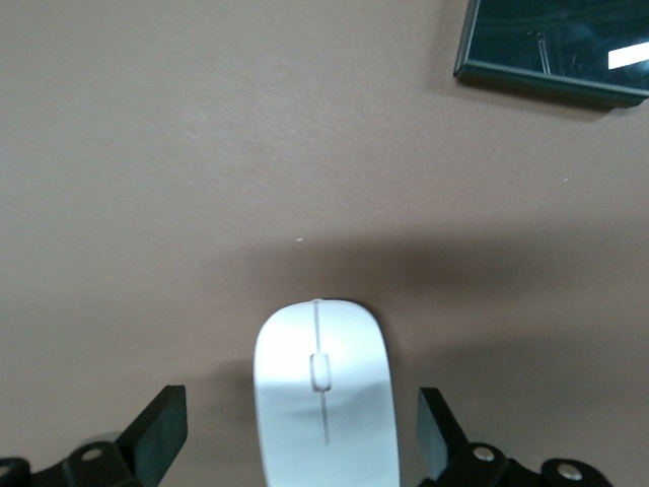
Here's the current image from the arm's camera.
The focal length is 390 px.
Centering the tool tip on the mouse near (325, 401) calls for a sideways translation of 9 millimetres to the right.
